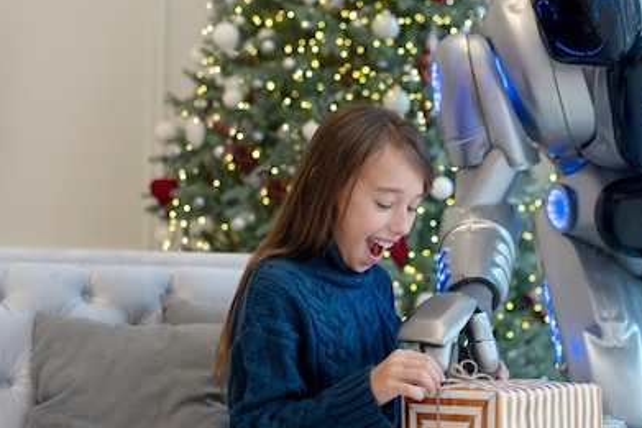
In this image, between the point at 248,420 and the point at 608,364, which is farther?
the point at 608,364

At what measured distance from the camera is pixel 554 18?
1.67 m

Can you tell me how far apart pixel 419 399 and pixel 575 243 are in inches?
27.8

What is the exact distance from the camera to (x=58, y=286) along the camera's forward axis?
7.07 feet

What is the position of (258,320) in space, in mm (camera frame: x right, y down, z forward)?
(-86, 147, 1452)

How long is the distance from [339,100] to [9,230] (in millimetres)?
1660

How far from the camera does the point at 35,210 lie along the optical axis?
15.7 ft

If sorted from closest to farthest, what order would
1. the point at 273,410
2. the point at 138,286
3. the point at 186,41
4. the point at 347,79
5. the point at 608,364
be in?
the point at 273,410 → the point at 608,364 → the point at 138,286 → the point at 347,79 → the point at 186,41

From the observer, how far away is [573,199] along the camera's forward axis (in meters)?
1.90

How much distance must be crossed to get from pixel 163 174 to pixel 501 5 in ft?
10.3

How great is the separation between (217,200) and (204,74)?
543 mm

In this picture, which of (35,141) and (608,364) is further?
(35,141)

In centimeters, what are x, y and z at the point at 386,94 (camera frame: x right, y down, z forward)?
(25, -45, 398)

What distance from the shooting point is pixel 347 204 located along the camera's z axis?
157 cm

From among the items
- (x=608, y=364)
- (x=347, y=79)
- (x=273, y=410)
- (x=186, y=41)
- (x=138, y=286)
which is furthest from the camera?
(x=186, y=41)

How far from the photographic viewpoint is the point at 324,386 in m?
1.48

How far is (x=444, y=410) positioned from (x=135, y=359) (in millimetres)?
818

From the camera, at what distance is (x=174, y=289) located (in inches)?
88.8

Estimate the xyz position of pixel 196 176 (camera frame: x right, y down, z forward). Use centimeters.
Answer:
(-51, -16, 438)

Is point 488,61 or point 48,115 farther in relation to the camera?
point 48,115

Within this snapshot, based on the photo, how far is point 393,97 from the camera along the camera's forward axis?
389cm

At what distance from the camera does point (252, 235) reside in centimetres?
414

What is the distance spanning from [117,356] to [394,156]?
724 millimetres
